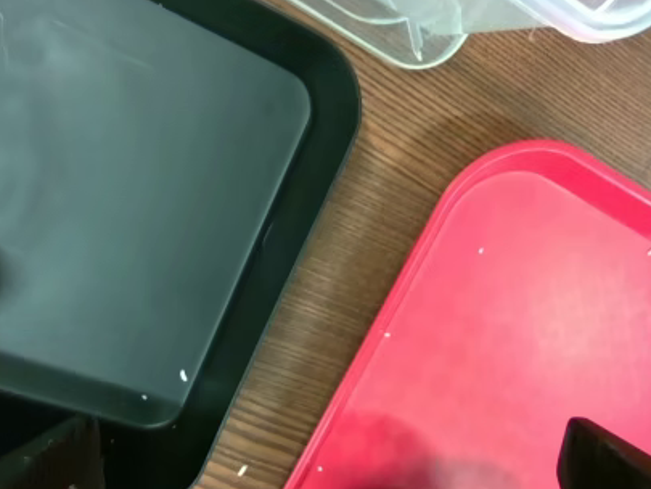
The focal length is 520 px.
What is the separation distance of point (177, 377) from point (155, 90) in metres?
0.12

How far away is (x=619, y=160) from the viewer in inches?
9.61

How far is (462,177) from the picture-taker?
21.2 cm

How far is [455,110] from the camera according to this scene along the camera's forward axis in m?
0.22

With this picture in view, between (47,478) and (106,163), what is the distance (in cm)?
14.4

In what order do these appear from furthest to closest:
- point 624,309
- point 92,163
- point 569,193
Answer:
1. point 624,309
2. point 569,193
3. point 92,163

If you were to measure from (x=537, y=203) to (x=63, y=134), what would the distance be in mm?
200

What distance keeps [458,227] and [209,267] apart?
0.11 metres

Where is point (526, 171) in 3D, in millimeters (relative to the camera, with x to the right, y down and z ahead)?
(89, -32, 231)

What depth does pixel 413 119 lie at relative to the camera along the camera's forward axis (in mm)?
220

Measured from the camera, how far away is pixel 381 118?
0.22m

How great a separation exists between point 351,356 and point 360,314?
0.02 m

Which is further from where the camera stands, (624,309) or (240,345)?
(624,309)

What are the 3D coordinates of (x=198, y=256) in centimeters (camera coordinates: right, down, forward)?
(-5.2, 0.5, 21.5)

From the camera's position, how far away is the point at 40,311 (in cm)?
20.8

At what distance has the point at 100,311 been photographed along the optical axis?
0.21m

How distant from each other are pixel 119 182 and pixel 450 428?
194 millimetres

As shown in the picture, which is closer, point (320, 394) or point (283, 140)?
point (283, 140)

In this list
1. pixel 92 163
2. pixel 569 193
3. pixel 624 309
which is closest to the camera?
pixel 92 163

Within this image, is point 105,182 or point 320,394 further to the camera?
point 320,394

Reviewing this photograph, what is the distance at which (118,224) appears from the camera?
20.5cm

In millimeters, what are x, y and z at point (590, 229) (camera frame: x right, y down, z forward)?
(127, -7, 246)

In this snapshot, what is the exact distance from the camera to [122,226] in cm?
20.6
